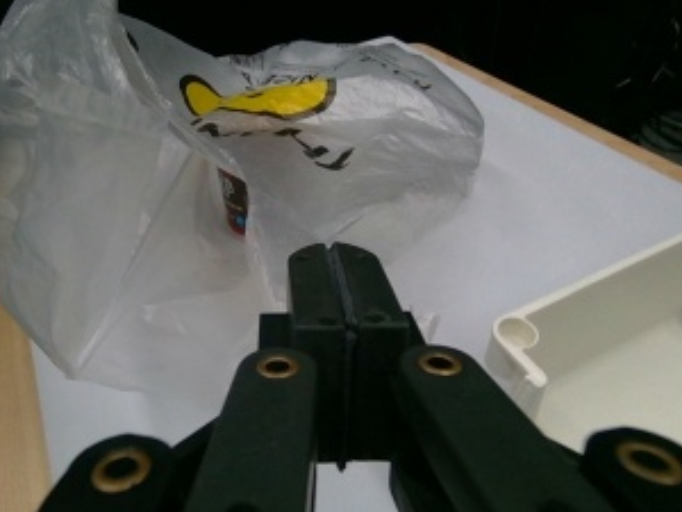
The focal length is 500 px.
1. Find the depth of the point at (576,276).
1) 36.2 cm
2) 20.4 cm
1)
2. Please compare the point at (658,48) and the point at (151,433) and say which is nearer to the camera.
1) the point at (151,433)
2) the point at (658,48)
1)
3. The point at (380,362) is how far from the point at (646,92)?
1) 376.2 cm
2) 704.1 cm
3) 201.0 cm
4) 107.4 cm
3)
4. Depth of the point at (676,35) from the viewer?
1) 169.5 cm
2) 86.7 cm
1)
